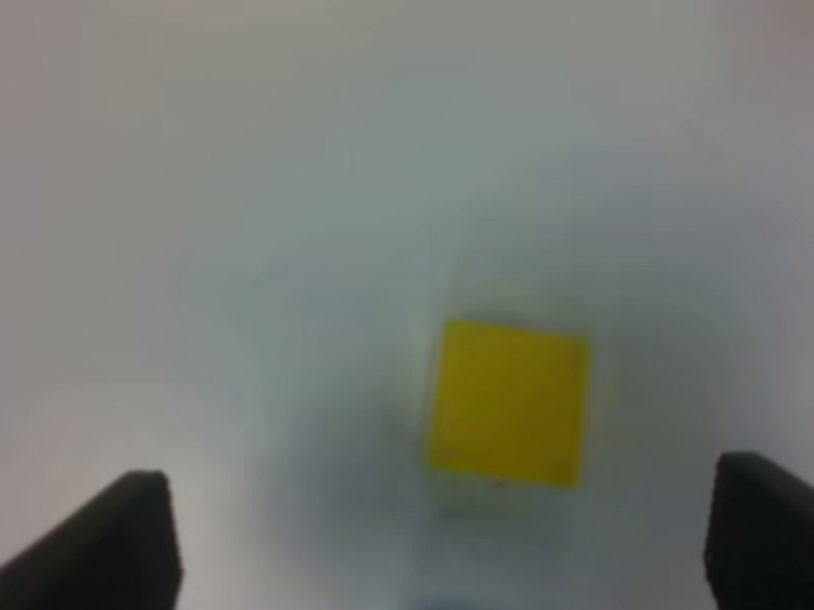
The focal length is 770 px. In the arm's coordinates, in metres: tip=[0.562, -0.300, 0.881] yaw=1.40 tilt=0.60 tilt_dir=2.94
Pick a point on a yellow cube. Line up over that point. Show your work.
Yellow cube: at (509, 402)
Spot straight below the gripper: (396, 484)
Gap right in the image ≈ 0.028 m
Gap up in the image ≈ 0.021 m
Image right, in the arm's axes = (cos(yaw), sin(yaw)) = (cos(1.40), sin(1.40)) = (0.170, 0.985)
Image up, in the arm's axes = (-sin(yaw), cos(yaw)) = (-0.985, 0.170)
Move = gap right × image right + gap up × image up = 0.028 × (0.170, 0.985) + 0.021 × (-0.985, 0.170) = (-0.016, 0.031) m
New position = tip + move = (0.562, -0.300) + (-0.016, 0.031) = (0.546, -0.269) m
Distance to move = √((-0.016)² + 0.031²) = 0.035 m
Lined up before the move (within 0.02 m)? 0.035 ≥ 0.02, so no
